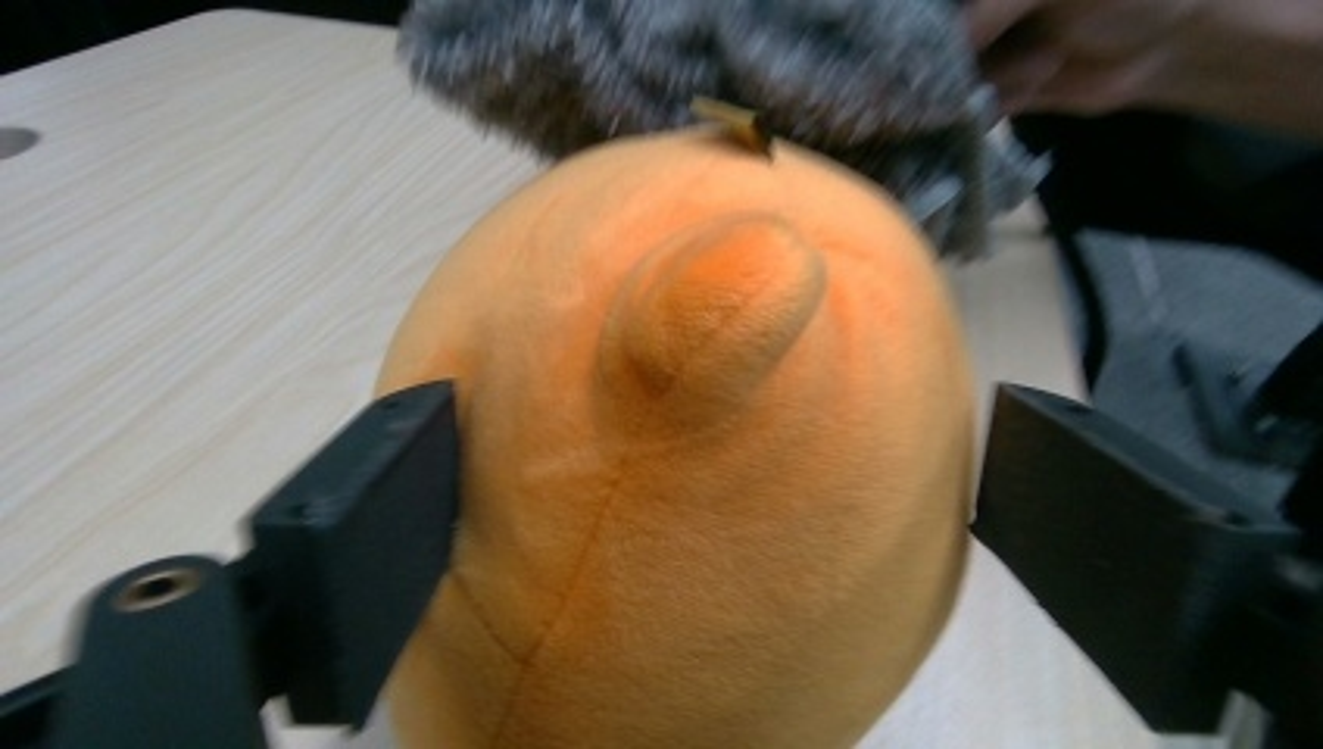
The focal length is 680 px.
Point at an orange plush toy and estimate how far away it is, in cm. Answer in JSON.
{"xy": [681, 319], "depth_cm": 7.5}
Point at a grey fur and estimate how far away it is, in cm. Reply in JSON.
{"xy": [572, 70], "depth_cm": 12.9}
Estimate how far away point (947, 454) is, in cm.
8.8
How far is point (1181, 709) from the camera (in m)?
0.067
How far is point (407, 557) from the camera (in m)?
0.075
